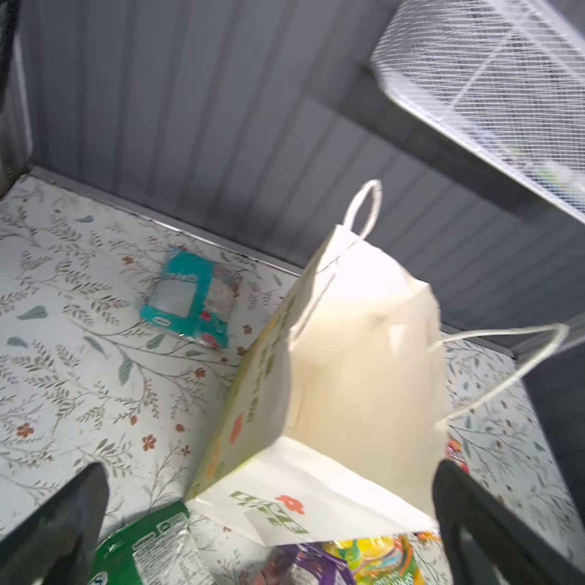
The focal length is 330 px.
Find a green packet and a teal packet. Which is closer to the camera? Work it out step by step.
Green packet: pixel (149, 553), depth ~ 31.1 cm
Teal packet: pixel (188, 307), depth ~ 47.2 cm
Comparison: 31.1 < 47.2
Closer: green packet
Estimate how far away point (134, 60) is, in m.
0.431
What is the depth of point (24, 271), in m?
0.436
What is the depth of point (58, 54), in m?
0.431
